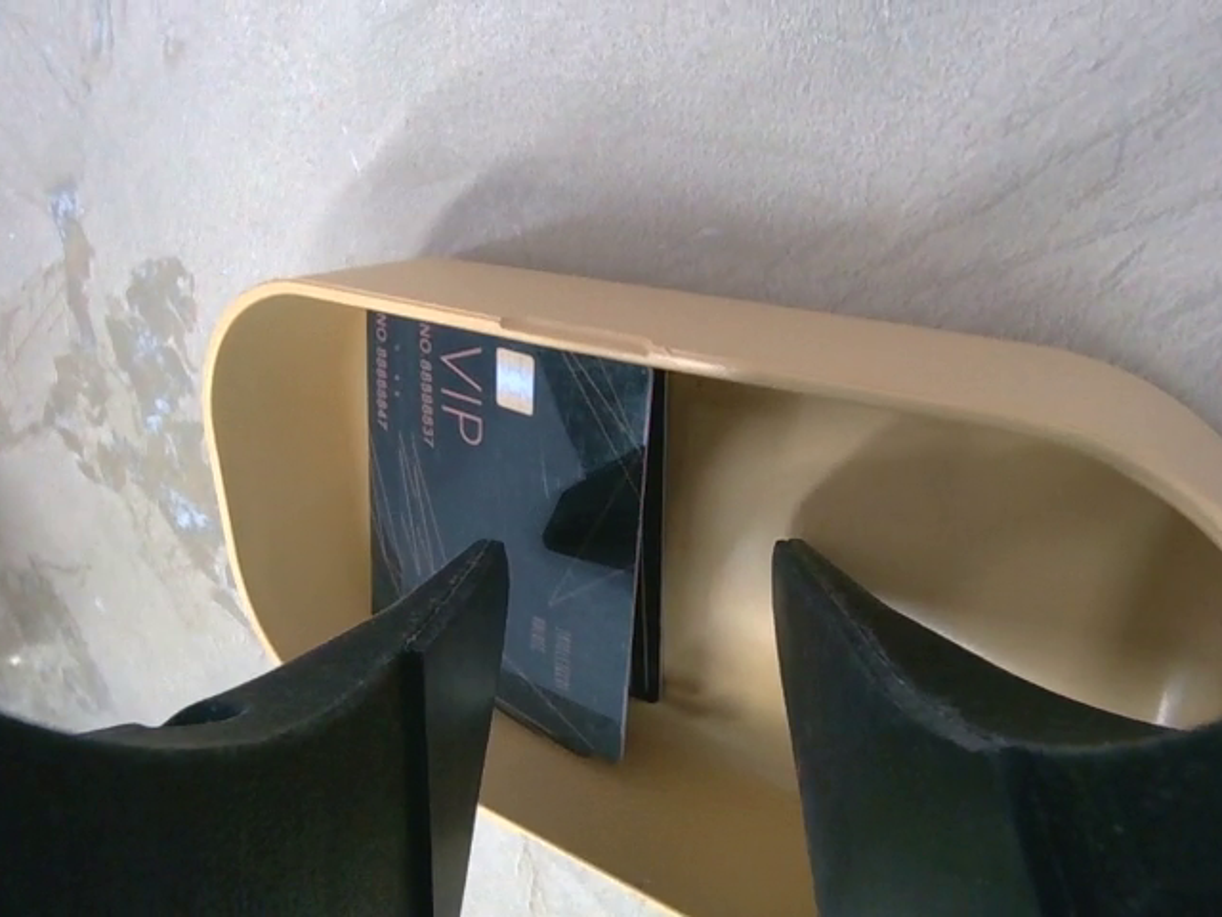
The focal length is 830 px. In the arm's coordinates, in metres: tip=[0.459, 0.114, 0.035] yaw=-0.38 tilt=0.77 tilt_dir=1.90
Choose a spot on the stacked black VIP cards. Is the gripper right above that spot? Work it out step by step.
Stacked black VIP cards: pixel (493, 480)
Going straight down, the gripper lands at: (638, 556)
Gap right in the image ~ -0.030 m
Gap up in the image ~ 0.011 m
Image right, in the arm's axes = (cos(yaw), sin(yaw)) = (cos(-0.38), sin(-0.38)) = (0.929, -0.371)
Image up, in the arm's axes = (-sin(yaw), cos(yaw)) = (0.371, 0.929)
Move = gap right * image right + gap up * image up = -0.030 * (0.929, -0.371) + 0.011 * (0.371, 0.929) = (-0.024, 0.021) m
Goal = tip + move = (0.459, 0.114) + (-0.024, 0.021) = (0.435, 0.135) m
Distance to move = sqrt((-0.024)**2 + 0.021**2) = 0.032 m
Lined up (within 0.02 m)? 0.032 >= 0.02, so no
